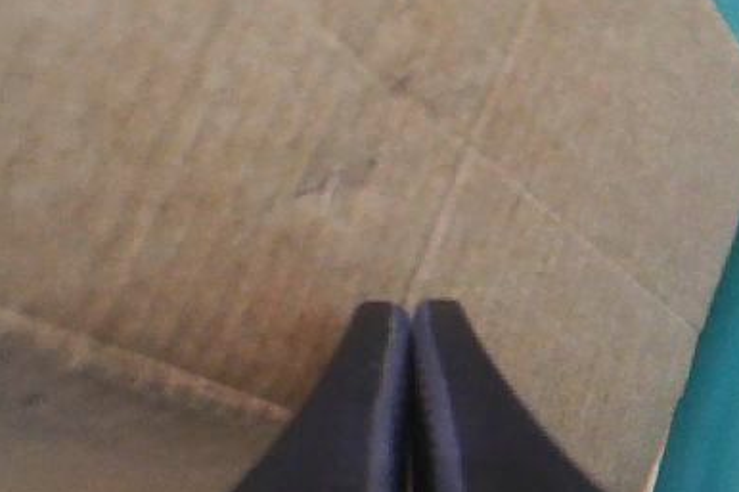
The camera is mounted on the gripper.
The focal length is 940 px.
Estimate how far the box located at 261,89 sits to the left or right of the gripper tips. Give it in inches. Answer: Around 0.7 in left.
